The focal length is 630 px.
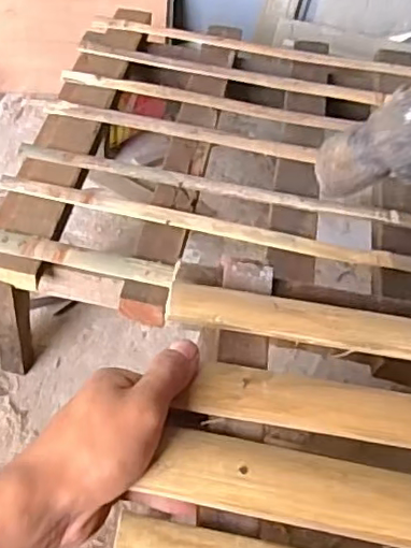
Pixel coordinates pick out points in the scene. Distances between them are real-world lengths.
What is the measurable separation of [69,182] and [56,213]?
71 millimetres

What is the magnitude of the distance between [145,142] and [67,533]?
115.9 centimetres

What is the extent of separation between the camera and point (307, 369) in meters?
1.097

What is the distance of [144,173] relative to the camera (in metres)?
0.862

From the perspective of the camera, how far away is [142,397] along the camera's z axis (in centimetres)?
32.9

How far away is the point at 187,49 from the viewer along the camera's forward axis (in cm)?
111.2

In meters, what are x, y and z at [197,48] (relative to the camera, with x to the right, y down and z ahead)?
(-0.019, -0.388, 1.100)

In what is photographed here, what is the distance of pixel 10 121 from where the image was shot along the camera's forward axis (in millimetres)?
1379

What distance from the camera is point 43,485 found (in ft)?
0.968

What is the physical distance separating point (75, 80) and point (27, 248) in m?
0.374

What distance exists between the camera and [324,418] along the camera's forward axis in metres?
0.368

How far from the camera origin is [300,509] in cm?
33.0

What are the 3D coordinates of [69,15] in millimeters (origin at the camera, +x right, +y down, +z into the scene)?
(-306, -576, 1372)

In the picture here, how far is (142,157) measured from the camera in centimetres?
138.3

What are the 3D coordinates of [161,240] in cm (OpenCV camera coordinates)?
(-5.8, -4.3, 79.9)
